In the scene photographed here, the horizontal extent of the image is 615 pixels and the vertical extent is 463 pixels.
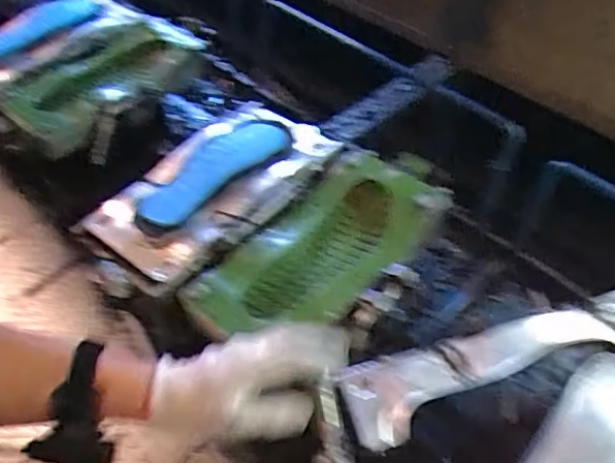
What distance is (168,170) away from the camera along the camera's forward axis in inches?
34.22

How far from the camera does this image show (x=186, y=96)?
1.18 metres

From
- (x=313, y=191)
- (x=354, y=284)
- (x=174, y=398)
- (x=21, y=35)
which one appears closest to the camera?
(x=174, y=398)

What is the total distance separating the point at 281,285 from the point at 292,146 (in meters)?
0.23

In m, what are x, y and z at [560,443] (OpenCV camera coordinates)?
(0.250, 0.209, 0.588)

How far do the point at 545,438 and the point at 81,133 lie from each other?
81.3cm

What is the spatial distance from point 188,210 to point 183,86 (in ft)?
1.33

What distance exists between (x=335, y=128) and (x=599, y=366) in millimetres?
775

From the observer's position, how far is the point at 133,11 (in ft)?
3.85

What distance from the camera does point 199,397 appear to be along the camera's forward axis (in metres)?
0.49

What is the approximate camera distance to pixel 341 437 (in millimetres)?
626

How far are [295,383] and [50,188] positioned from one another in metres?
0.77

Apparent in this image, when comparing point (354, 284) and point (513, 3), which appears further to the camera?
point (513, 3)

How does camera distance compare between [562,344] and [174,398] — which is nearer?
[174,398]

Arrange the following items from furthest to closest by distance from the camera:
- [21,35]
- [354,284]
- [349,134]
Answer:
[349,134] > [21,35] > [354,284]

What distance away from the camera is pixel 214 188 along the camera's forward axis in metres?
0.85

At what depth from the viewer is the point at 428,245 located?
95.3cm

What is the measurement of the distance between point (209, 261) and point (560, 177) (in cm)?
48.9

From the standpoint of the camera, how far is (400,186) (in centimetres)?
85.8

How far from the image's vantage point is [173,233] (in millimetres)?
813

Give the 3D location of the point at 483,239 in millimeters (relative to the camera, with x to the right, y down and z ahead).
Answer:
(277, 12, 939)

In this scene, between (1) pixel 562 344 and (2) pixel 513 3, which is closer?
(1) pixel 562 344

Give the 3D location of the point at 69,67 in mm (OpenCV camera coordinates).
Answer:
(-405, -278, 1013)
